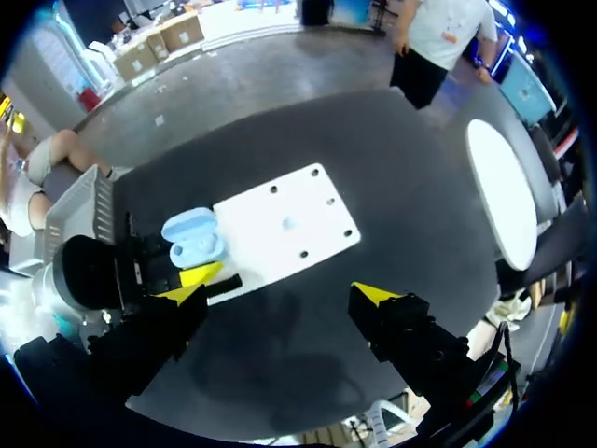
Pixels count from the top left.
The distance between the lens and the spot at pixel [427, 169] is 352 millimetres.
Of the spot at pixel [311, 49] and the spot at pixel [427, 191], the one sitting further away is the spot at pixel [311, 49].
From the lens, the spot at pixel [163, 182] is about 352 millimetres away.
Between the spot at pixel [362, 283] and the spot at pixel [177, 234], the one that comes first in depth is the spot at pixel [177, 234].
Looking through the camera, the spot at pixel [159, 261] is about 302 millimetres away.
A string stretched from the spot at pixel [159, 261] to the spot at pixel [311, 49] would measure 2416 millimetres.
